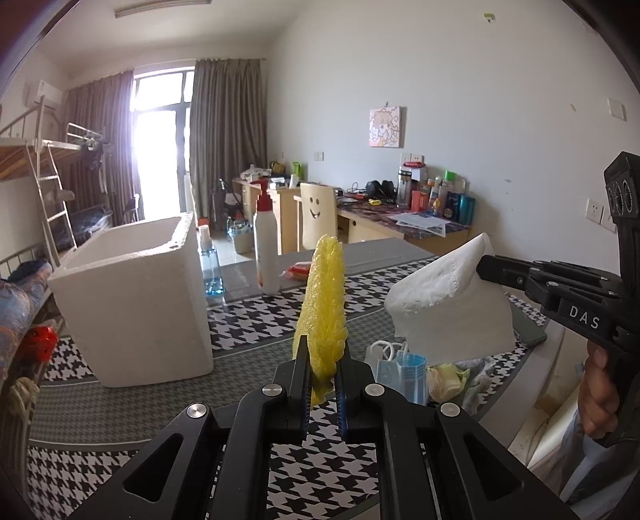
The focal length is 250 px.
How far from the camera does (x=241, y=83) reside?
2.69m

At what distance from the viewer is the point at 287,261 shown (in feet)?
1.84

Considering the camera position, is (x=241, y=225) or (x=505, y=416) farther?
(x=241, y=225)

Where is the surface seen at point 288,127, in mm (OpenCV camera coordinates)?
(-414, -1863, 2619)

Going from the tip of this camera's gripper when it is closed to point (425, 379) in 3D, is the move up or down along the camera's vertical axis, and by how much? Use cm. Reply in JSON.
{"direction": "down", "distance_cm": 5.2}

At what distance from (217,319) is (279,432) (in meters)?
0.33

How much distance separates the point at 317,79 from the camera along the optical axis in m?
1.87

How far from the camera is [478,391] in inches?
6.92

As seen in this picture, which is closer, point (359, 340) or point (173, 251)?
point (173, 251)

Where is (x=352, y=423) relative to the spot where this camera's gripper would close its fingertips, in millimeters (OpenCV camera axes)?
(9, 9, -65)

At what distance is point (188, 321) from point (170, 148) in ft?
12.50

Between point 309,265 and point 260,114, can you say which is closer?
point 309,265

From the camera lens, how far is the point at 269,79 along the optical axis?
2769 millimetres

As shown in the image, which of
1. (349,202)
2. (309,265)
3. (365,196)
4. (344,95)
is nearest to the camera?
(309,265)

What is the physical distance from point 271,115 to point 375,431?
385.8cm

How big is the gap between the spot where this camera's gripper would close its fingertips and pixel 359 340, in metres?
0.21

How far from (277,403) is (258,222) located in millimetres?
348

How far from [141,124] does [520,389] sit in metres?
4.28

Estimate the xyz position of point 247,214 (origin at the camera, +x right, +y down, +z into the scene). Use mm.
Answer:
(-887, -756, 2754)

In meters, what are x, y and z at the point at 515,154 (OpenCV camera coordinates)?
(0.900, -0.581, 0.774)

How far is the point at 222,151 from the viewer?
10.026 feet

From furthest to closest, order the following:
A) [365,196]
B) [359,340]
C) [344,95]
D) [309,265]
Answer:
[344,95]
[365,196]
[309,265]
[359,340]

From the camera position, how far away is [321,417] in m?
0.22

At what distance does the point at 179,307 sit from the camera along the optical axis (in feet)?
0.68

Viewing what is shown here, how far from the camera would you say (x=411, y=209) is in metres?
1.23

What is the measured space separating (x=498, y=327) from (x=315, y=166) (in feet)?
8.02

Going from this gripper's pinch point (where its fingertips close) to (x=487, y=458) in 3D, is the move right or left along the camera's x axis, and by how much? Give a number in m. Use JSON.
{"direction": "right", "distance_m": 0.045}
